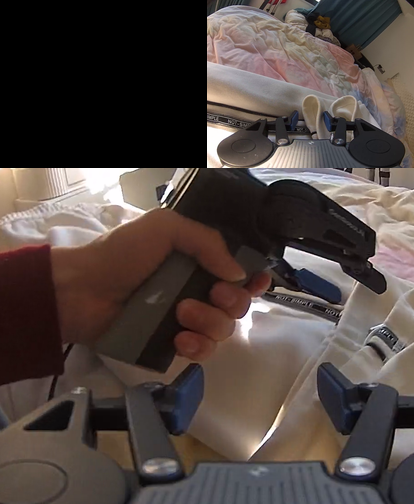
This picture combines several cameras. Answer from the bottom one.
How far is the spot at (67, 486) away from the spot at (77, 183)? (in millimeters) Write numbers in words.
one thousand three hundred sixty millimetres
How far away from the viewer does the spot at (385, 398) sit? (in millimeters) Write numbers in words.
seventy-nine millimetres
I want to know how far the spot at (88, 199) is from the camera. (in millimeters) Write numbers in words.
one thousand two hundred thirty millimetres
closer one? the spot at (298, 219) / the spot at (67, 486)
the spot at (67, 486)
